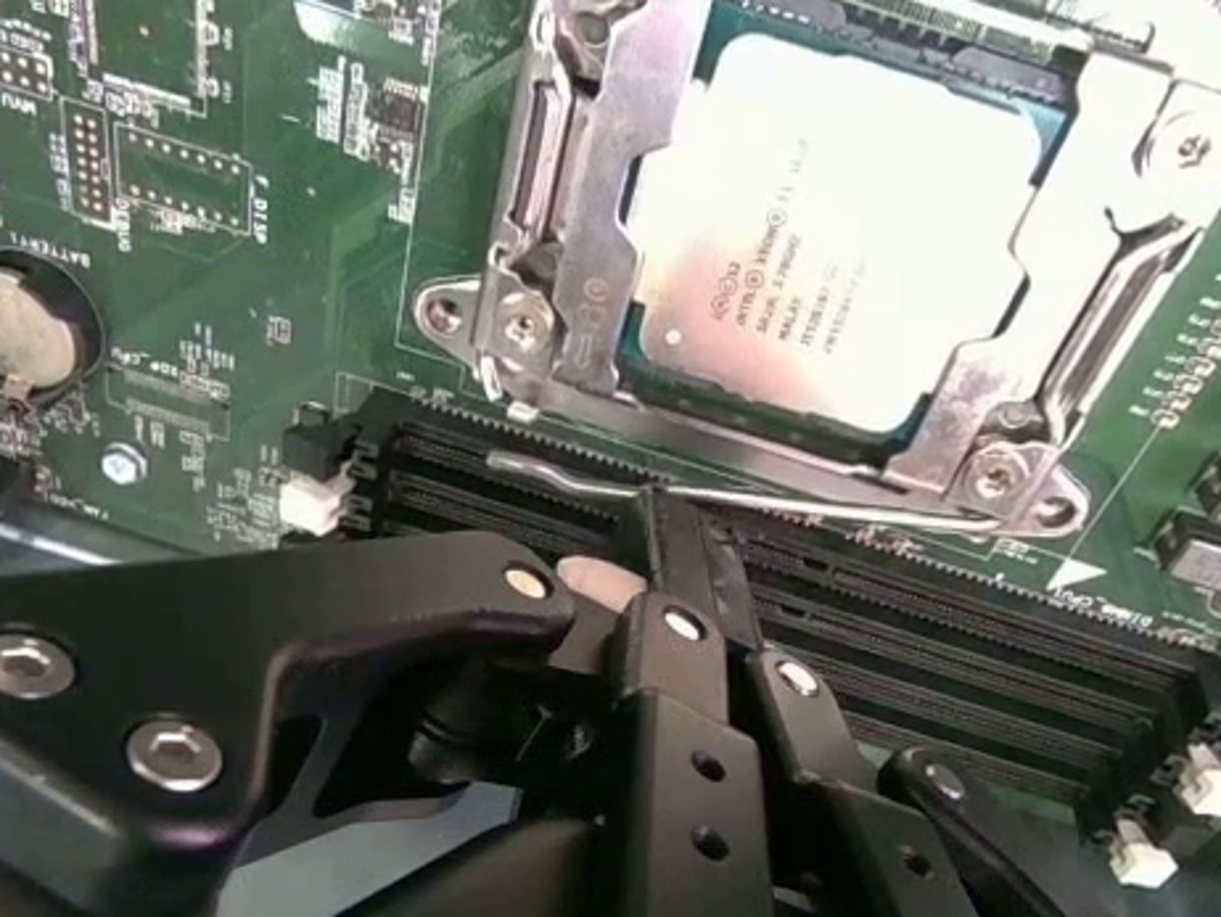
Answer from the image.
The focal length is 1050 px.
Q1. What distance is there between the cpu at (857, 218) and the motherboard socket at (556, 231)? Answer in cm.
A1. Close to 3.9 cm.

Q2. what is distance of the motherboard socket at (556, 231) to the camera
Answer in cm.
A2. Estimated at 13.7 cm.

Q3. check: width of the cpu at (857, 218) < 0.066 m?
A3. Yes.

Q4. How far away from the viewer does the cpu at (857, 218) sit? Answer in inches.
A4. Around 5.0 in.

